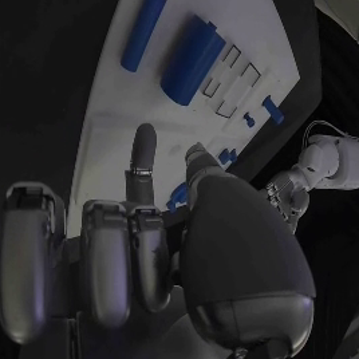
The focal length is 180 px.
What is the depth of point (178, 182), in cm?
35.9
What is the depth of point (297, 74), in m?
0.298
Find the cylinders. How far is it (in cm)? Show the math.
Position in the image: (193, 61)
Endpoints: (170, 97), (212, 24)
Apparent size = √((212 − 170)² + (97 − 24)²) = 84 px
Actual size ≈ 6.1 cm
Depth = focal length × actual size ÷ apparent size = 180 × 6.1 ÷ 84 = 13.1 cm
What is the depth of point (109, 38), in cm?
11.2
